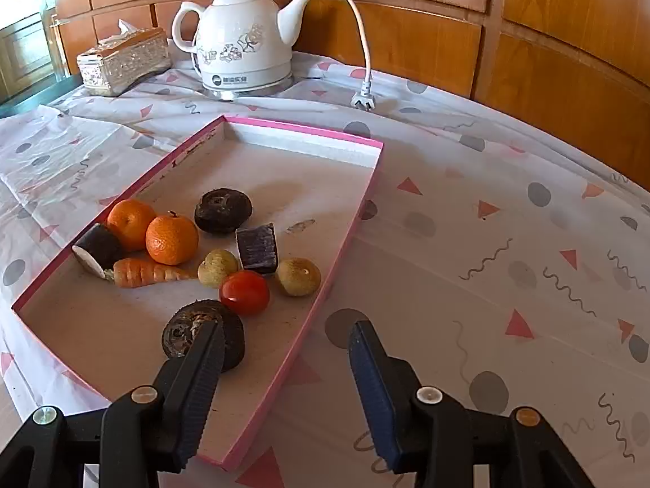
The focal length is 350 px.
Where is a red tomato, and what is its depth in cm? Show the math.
Pixel: (245, 292)
Endpoints: (225, 278), (266, 307)
Span in pixels = sqrt((266 - 225)^2 + (307 - 278)^2) = 50 px
Physical span: about 3.1 cm
Depth = focal length * physical span / span in pixels = 350 * 3.1 / 50 = 21.7 cm
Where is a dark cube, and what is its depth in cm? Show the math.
Pixel: (258, 247)
Endpoints: (239, 253), (276, 248)
Span in pixels = sqrt((276 - 239)^2 + (253 - 248)^2) = 37 px
Physical span: about 2.4 cm
Depth = focal length * physical span / span in pixels = 350 * 2.4 / 37 = 22.7 cm
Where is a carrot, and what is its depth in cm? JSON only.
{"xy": [142, 274], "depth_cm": 22.7}
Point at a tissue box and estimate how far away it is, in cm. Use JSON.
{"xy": [125, 58], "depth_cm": 55.3}
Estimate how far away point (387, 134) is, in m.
0.359
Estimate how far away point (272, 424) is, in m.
0.168
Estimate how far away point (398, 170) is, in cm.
33.8
